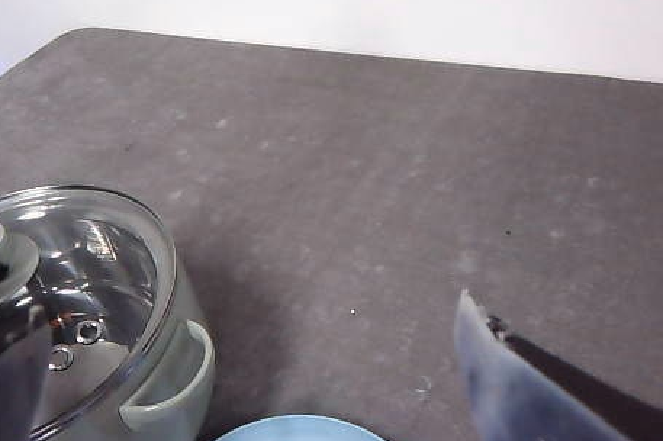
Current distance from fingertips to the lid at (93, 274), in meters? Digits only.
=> 0.428
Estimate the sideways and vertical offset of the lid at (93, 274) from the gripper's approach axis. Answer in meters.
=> 0.133 to the left; 0.181 down
